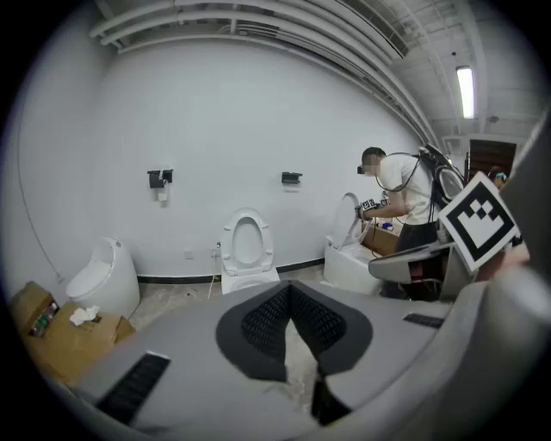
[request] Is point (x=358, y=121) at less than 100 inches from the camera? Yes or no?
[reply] yes
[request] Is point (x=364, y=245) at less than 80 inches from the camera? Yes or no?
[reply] yes
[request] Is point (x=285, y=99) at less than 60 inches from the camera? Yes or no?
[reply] yes
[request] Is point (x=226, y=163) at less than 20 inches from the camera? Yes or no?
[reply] no
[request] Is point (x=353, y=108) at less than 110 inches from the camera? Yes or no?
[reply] yes
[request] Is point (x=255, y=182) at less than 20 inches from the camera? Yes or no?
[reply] no
